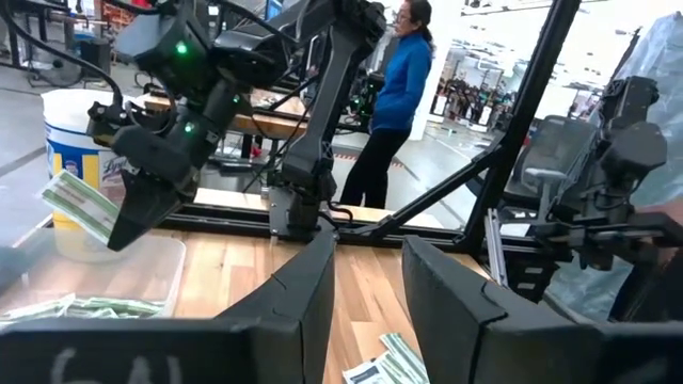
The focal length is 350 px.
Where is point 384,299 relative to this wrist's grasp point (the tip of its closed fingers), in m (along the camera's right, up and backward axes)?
(0.053, -0.141, -0.420)

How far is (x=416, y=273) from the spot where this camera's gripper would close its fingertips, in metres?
0.021

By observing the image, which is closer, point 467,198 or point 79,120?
point 79,120

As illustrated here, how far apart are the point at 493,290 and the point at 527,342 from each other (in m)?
0.021

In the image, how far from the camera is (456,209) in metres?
3.391

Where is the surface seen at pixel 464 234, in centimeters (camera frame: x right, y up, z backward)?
(25.6, -8.2, -72.7)

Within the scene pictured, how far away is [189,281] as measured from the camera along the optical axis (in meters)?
0.471

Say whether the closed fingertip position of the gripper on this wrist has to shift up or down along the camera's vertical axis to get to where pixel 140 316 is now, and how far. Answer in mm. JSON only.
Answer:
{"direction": "down", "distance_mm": 119}

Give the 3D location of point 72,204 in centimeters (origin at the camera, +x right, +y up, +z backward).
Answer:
(-26.1, -0.9, -32.8)

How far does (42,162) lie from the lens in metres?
2.415

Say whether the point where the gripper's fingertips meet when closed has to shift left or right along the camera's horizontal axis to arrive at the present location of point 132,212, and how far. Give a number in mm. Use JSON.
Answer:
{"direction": "left", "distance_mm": 211}

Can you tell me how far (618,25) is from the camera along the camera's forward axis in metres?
3.287

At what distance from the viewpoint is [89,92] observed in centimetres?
44.1

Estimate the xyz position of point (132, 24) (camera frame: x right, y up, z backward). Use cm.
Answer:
(-19.4, 15.8, -31.5)

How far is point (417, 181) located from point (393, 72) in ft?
7.174

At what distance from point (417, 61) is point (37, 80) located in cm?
499.3

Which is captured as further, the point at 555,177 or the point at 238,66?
the point at 555,177

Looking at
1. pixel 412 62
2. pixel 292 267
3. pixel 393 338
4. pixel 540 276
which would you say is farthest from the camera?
pixel 412 62

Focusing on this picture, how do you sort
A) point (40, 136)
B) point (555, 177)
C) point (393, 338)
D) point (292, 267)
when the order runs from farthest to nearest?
1. point (40, 136)
2. point (555, 177)
3. point (393, 338)
4. point (292, 267)

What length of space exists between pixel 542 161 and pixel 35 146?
3.732 meters

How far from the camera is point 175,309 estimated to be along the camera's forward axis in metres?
0.417

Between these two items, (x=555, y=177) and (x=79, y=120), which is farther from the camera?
(x=555, y=177)

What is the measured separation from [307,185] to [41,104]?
442.2 centimetres

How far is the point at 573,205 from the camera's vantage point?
752 mm

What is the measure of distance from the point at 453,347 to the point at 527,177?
98.06 inches

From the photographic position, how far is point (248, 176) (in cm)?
263.0

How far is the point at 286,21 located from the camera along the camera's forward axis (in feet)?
1.398
